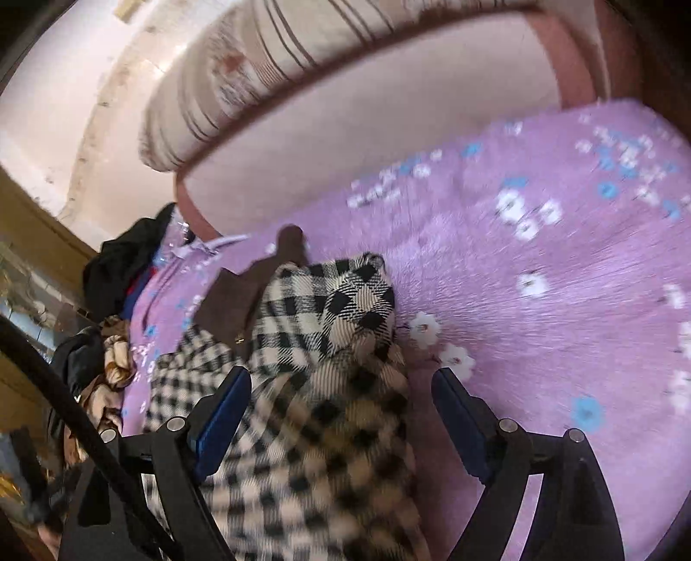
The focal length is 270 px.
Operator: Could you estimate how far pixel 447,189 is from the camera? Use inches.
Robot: 9.2
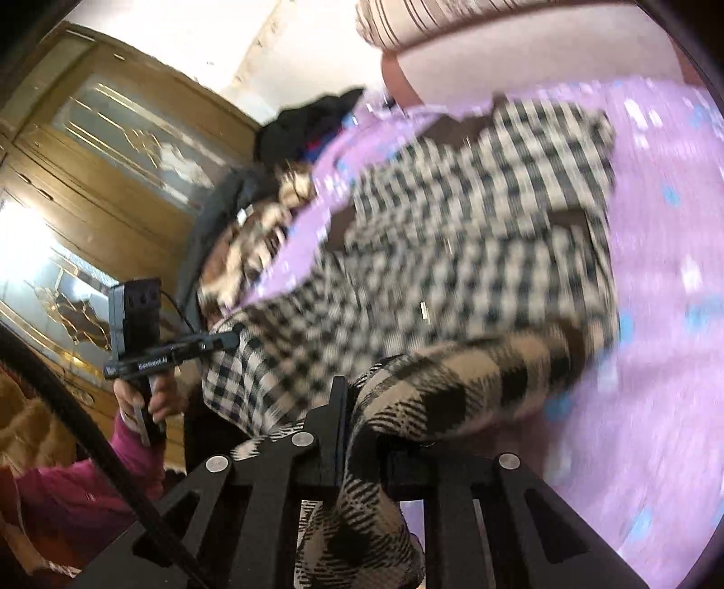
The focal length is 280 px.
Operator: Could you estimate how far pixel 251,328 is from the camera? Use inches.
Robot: 11.4
